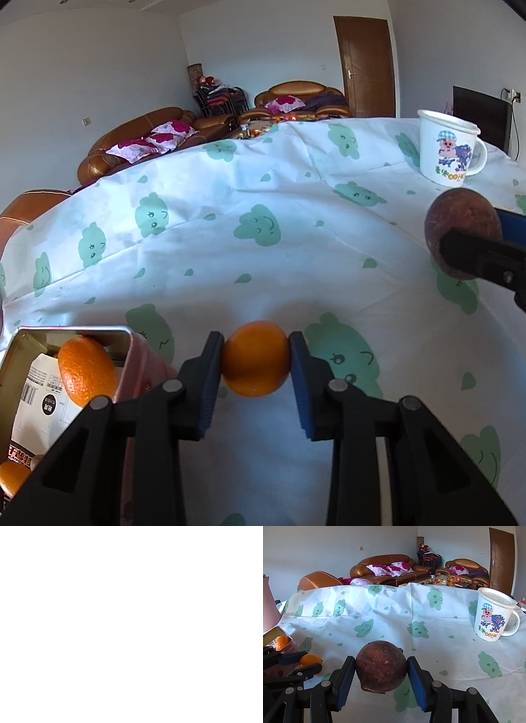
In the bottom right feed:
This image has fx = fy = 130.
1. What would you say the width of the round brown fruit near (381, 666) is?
Looks like 1.8 in.
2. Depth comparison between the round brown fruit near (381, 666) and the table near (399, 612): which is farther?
I'd go with the table.
